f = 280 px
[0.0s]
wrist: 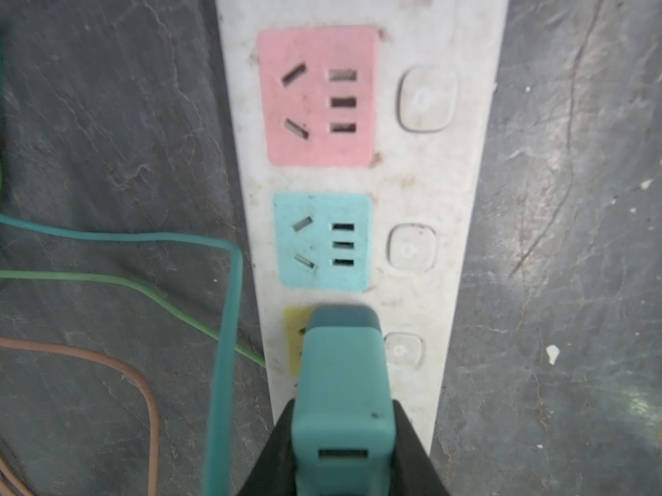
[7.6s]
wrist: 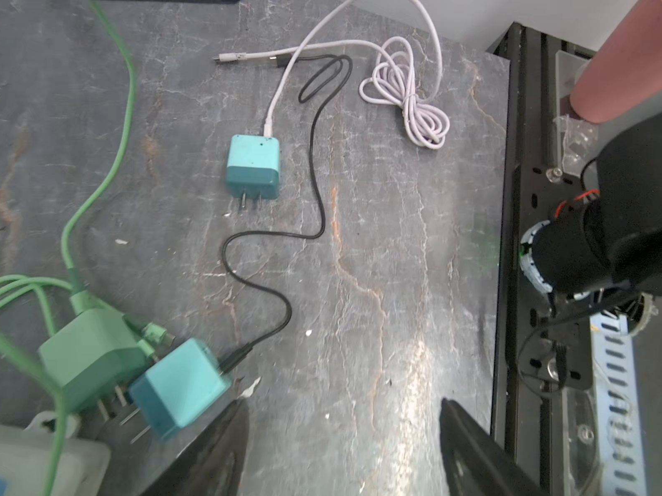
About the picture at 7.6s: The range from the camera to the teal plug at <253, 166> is 23 cm.
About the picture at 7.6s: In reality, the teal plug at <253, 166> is 4 cm wide.
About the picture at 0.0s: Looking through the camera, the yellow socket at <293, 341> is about 12 cm away.
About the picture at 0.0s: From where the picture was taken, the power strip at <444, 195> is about 9 cm away.
